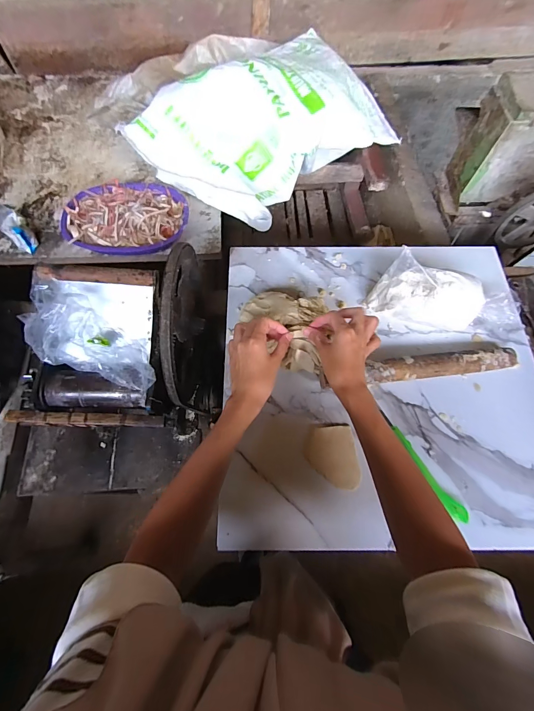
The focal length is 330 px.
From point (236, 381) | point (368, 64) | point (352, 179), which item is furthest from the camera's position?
point (368, 64)

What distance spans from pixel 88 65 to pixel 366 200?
107.3 cm

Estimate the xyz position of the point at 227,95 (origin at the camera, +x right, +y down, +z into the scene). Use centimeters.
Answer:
(-9.8, -64.8, 83.3)

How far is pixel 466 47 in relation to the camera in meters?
1.256

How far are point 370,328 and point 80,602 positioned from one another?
1.375 feet

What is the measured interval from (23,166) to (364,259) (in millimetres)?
1024

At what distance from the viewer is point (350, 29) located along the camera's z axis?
3.823 ft

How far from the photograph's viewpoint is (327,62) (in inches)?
35.63

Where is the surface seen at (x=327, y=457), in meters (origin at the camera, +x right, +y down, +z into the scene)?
(0.086, 0.145, 0.472)

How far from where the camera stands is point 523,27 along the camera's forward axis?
1.226 metres

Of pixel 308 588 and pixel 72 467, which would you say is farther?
pixel 72 467

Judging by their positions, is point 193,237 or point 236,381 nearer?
point 236,381

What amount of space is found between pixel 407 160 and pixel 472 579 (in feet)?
3.713

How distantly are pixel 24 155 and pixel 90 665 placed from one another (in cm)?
125.9

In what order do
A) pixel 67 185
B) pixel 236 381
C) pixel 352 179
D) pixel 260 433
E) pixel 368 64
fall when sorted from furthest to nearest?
pixel 368 64
pixel 352 179
pixel 67 185
pixel 260 433
pixel 236 381

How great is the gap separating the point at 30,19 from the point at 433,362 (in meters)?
1.531

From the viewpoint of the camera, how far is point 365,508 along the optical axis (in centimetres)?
44.3

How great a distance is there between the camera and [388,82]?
1205mm

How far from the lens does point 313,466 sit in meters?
0.473

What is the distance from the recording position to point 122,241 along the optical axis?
806 millimetres

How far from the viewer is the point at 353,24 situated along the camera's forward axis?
1.157 meters

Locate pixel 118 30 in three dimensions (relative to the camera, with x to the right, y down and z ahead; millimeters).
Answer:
(-480, -1052, 1078)
